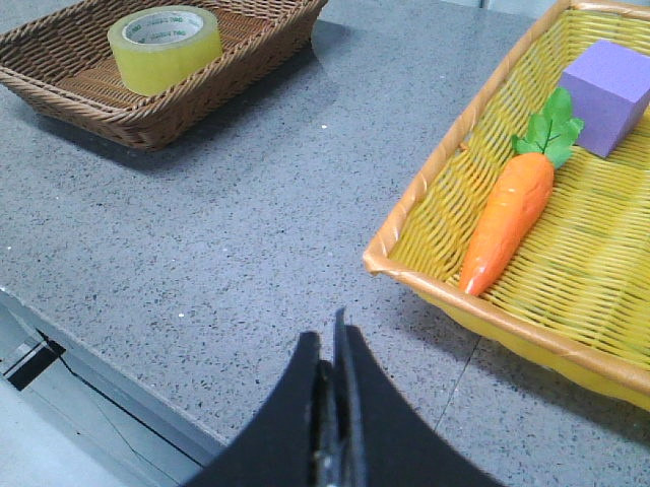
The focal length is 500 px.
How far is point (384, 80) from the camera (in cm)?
55.0
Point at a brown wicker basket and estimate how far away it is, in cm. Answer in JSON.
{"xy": [57, 63], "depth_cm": 54.9}
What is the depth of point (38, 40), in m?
0.53
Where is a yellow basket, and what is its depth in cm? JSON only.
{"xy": [567, 306], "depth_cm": 32.2}
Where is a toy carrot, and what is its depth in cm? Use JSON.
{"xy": [522, 190], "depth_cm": 35.0}
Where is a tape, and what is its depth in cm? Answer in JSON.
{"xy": [160, 45], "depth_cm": 48.3}
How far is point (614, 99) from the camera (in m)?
0.38
